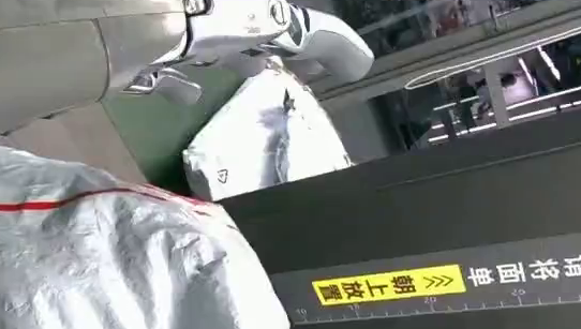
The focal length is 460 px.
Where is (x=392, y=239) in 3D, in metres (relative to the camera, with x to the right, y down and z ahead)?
(0.054, 0.040, 0.248)

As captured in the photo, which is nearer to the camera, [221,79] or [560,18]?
[221,79]

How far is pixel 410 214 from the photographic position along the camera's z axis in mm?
239

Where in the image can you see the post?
(480, 265)

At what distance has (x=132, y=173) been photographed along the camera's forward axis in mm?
319

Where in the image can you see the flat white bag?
(266, 136)

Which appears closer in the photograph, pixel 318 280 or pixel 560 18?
pixel 318 280

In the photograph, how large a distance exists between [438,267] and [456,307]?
2.8cm

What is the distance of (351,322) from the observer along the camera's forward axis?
0.283 meters

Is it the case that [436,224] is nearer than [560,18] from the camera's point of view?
Yes

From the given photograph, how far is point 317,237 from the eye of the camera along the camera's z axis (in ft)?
0.856

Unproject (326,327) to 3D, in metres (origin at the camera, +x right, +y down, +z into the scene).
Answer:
(0.022, 0.104, 0.291)

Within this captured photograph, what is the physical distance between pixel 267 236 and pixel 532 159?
142mm

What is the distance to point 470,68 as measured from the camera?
2160mm

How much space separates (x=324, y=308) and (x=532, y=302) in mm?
114

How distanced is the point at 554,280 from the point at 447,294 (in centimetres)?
5.1

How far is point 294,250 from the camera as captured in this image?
0.270 metres

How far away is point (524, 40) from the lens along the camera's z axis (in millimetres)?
2040

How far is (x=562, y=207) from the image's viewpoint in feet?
0.707
